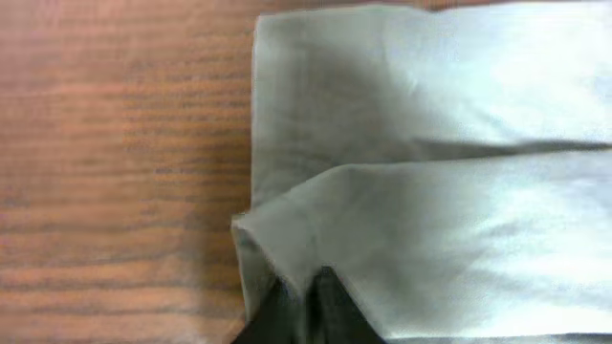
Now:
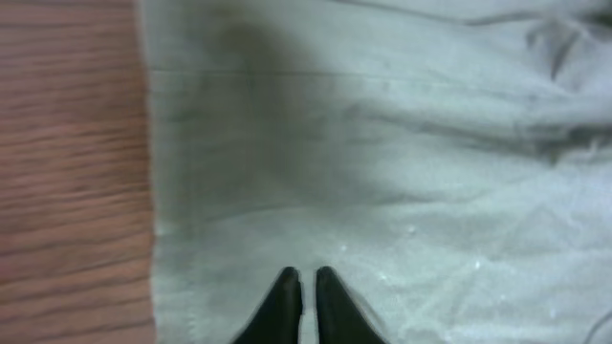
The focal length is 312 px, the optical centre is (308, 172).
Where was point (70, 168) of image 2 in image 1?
[82, 136]
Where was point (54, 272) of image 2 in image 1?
[47, 261]
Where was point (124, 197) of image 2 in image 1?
[139, 179]
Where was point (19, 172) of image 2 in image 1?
[27, 135]
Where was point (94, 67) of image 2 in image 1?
[126, 18]
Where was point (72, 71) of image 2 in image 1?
[101, 21]
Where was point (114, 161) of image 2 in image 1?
[133, 134]
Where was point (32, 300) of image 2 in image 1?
[18, 292]
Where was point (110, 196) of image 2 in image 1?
[123, 176]
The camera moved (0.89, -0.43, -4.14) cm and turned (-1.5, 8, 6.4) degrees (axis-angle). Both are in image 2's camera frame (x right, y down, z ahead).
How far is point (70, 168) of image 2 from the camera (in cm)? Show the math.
Same point in image 1: (82, 136)
Lens distortion: small
Corrected for the turn = (82, 136) rotated by (1.5, -8, -6.4) degrees = (3, 154)
Disparity in x = 3 - 70 = -67 px
Pixels from centre = 3 - 308 = -305 px
Depth = (focal length * move right - pixels from centre * move ahead) / disparity = (312 * 0.89 - (-305) * (-4.14)) / (-67) = (277.68 - 1262.7) / (-67) = -985.02 / (-67) = 14.7 cm
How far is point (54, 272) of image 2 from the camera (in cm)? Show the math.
Same point in image 1: (47, 261)
Lens distortion: small
Corrected for the turn = (47, 261) rotated by (1.5, -8, -6.4) degrees = (-21, 299)
Disparity in x = -21 - 54 = -75 px
Pixels from centre = -21 - 308 = -329 px
Depth = (focal length * move right - pixels from centre * move ahead) / disparity = (312 * 0.89 - (-329) * (-4.14)) / (-75) = (277.68 - 1362.06) / (-75) = -1084.38 / (-75) = 14.5 cm
